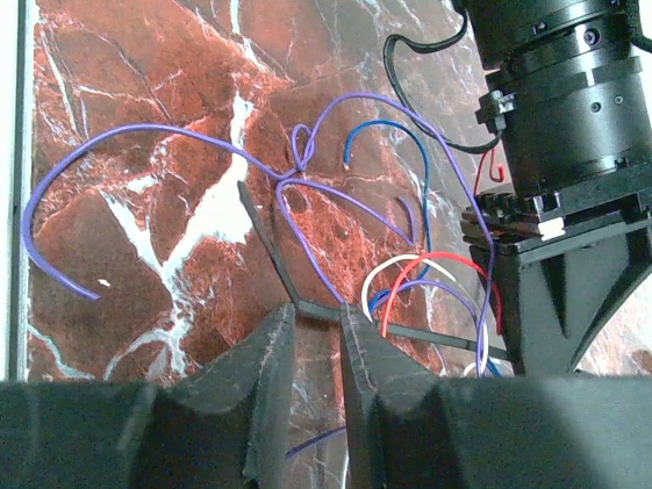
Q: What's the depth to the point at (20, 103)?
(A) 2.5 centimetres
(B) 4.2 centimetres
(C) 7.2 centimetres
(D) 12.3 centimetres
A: D
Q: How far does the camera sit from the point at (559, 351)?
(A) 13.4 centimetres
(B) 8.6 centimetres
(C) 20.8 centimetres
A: C
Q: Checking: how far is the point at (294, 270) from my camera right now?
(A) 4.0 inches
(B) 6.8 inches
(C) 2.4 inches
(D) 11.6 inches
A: B
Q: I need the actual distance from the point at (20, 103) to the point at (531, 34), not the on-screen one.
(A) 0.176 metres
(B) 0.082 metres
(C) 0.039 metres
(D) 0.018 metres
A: A
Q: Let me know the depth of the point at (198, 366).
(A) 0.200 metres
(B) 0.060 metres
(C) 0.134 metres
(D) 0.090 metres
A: C
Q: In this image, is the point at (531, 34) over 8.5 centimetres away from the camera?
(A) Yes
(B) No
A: A
